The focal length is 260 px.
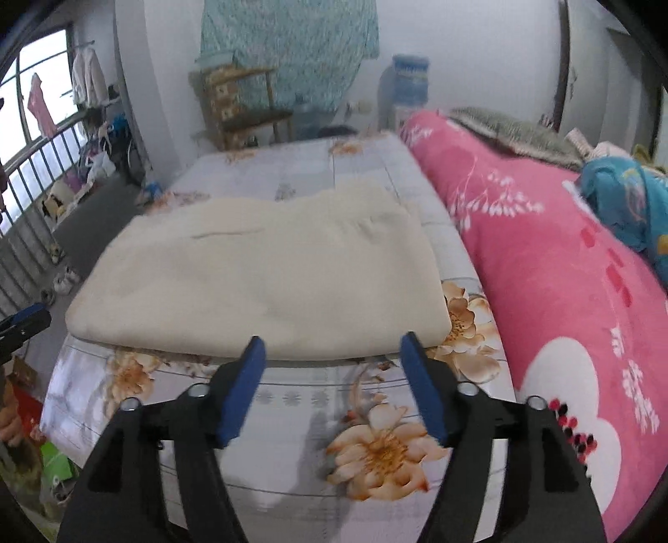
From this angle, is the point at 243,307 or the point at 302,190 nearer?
the point at 243,307

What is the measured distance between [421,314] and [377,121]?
6.419 ft

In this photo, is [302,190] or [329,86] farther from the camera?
[329,86]

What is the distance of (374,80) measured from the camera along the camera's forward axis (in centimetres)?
145.8

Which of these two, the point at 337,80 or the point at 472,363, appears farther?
the point at 337,80

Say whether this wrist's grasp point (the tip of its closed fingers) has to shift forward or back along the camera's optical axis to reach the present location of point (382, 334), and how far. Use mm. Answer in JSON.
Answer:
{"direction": "forward", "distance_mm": 70}

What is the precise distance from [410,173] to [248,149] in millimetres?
453

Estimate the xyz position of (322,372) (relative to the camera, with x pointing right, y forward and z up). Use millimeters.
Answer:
(-7, 209, -82)

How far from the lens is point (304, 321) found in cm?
21.3

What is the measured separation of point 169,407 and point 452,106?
2101 mm

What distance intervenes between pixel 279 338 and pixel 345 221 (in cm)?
15.9

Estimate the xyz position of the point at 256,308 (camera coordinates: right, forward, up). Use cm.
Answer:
(-6.8, 22.6, -2.9)

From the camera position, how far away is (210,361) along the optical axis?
0.220 metres

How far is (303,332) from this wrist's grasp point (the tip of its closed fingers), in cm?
8.3

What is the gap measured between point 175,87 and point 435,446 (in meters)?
2.076

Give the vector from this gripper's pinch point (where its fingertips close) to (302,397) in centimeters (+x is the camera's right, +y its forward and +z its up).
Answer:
(-2.4, 6.5, -6.3)

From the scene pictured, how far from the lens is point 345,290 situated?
0.231 metres

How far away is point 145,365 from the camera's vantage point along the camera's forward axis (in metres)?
0.214

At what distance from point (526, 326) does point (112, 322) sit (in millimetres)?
461

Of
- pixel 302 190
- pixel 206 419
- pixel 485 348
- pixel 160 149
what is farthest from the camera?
pixel 160 149

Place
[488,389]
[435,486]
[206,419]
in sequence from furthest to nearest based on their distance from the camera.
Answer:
[488,389], [435,486], [206,419]

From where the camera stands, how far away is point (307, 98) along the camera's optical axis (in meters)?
1.571

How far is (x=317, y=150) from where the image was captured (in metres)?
0.562

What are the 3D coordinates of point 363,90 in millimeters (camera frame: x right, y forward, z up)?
(237, 1524, 1368)

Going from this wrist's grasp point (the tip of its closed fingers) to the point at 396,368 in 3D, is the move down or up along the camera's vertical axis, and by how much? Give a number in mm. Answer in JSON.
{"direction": "down", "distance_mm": 41}

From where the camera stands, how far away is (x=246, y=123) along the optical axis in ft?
3.732

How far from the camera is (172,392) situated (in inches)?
7.69
